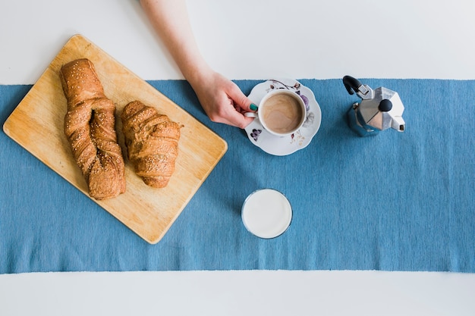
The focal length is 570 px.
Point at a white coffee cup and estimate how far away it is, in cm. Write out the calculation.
Pixel: (281, 112)
Edges: (244, 114), (306, 111)
Span in the image = √((306 − 244)² + (114 − 111)²) = 62 px
Real span ≈ 10.5 cm
Distance = focal length × real span ÷ span in the image = 570 × 10.5 ÷ 62 = 96.5 cm
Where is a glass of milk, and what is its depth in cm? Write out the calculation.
Pixel: (266, 213)
Edges: (242, 206), (291, 220)
Span in the image = √((291 − 242)² + (220 − 206)²) = 51 px
Real span ≈ 8.8 cm
Distance = focal length × real span ÷ span in the image = 570 × 8.8 ÷ 51 = 98.4 cm
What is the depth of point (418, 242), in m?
0.997
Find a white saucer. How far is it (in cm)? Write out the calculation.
Pixel: (295, 137)
Edges: (275, 154), (294, 79)
Span in the image = √((294 − 275)² + (154 − 79)²) = 77 px
Real span ≈ 13.5 cm
Distance = focal length × real span ÷ span in the image = 570 × 13.5 ÷ 77 = 99.9 cm
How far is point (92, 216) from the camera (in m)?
0.995
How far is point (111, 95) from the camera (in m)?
0.998
